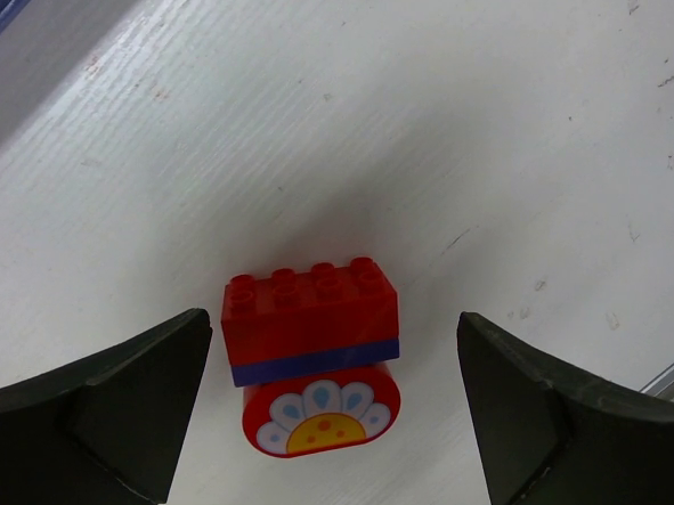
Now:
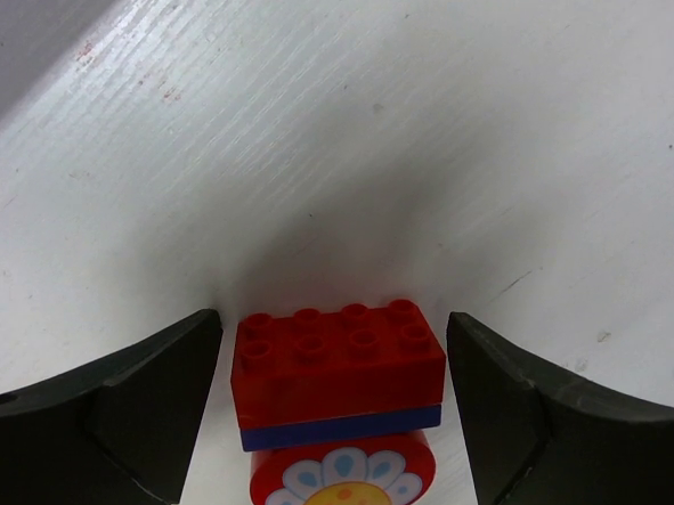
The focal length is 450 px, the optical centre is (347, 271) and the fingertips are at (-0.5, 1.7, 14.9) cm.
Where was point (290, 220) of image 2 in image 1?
[263, 194]
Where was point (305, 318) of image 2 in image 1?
[280, 275]
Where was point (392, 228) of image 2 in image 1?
[349, 197]
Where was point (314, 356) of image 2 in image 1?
[288, 298]
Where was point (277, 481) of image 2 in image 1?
[265, 414]
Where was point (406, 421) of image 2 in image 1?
[371, 353]
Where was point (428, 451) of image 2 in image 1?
[392, 382]
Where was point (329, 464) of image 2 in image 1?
[308, 396]
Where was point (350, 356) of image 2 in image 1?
[318, 297]
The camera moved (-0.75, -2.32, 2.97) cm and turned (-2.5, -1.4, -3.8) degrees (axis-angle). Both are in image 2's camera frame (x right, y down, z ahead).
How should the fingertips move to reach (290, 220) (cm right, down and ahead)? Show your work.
Match in image 1: (263, 194)
Lens distortion: small
With the camera's turn undone = (263, 194) rotated by (2.5, 1.4, 3.8) degrees = (280, 169)
Disparity in y = 169 - 220 = -51 px
Pixels from centre = 169 - 271 = -102 px
Depth = (focal length * move down - pixels from centre * move ahead) / disparity = (450 * (-2.32) - (-102) * 2.97) / (-51) = (-1044 - (-302.94)) / (-51) = -741.06 / (-51) = 14.5 cm
Right of the camera = (x - centre x) * depth / focal length = (290 - 347) * 14.5 / 450 = -1.8 cm
Down from the camera = (y - centre y) * depth / focal length = (220 - 271) * 14.5 / 450 = -1.6 cm
From the fingertips = (right, down, depth) - fingertips = (-1.8, -1.6, 14.5) - (-0.5, 1.7, 14.9) = (-1.3, -3.3, -0.4) cm
Between the fingers? no
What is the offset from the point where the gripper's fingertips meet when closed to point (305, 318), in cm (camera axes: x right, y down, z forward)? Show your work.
Match in image 1: (280, 275)
Lens distortion: small
With the camera's turn undone = (280, 275) rotated by (2.5, 1.4, 3.8) degrees = (292, 251)
Disparity in y = 251 - 318 = -67 px
Pixels from centre = 251 - 271 = -20 px
Depth = (focal length * move down - pixels from centre * move ahead) / disparity = (450 * (-2.32) - (-20) * 2.97) / (-67) = (-1044 - (-59.4)) / (-67) = -984.6 / (-67) = 14.7 cm
Right of the camera = (x - centre x) * depth / focal length = (305 - 347) * 14.7 / 450 = -1.4 cm
Down from the camera = (y - centre y) * depth / focal length = (318 - 271) * 14.7 / 450 = 1.5 cm
From the fingertips = (right, down, depth) - fingertips = (-1.4, 1.5, 14.7) - (-0.5, 1.7, 14.9) = (-0.9, -0.2, -0.2) cm
Between the fingers? yes
